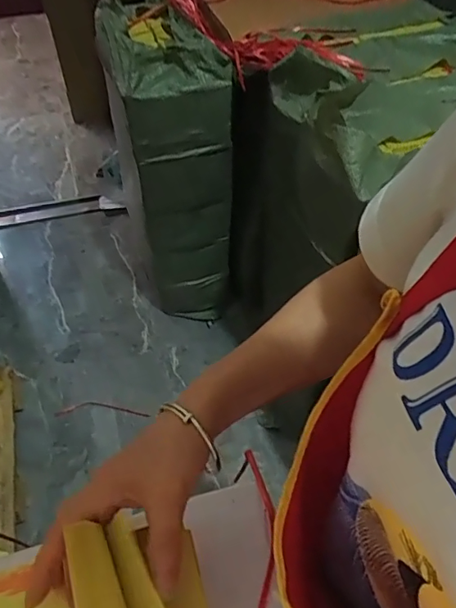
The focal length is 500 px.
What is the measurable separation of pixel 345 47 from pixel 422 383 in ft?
4.166

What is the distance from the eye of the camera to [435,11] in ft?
4.500

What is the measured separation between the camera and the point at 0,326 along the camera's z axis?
178.5 centimetres

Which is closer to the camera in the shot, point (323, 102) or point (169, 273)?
point (323, 102)

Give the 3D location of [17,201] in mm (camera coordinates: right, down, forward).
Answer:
(-936, -453, 2256)

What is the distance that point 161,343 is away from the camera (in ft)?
5.531

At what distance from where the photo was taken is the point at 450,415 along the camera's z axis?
0.169 metres

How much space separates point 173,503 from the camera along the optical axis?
0.292 meters

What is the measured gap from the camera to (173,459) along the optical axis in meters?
0.305

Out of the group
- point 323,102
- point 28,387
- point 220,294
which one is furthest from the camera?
point 220,294

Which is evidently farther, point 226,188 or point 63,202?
point 63,202

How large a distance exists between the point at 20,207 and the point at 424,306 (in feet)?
7.545

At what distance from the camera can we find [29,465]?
136.0 centimetres

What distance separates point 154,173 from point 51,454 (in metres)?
0.816

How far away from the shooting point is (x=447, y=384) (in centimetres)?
17.4

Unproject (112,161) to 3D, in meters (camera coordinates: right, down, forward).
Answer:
(-0.455, -0.560, 1.997)

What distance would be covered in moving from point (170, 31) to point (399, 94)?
0.596 metres

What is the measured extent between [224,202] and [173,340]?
0.532 m

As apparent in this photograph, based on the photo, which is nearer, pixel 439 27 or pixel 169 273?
pixel 439 27

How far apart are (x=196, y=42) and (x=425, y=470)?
1096mm

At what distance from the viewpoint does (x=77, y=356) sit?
167.1 cm

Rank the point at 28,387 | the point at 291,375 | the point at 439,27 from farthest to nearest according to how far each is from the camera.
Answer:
the point at 28,387
the point at 439,27
the point at 291,375

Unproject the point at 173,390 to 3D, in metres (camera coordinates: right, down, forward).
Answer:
(-0.167, 0.267, 1.545)
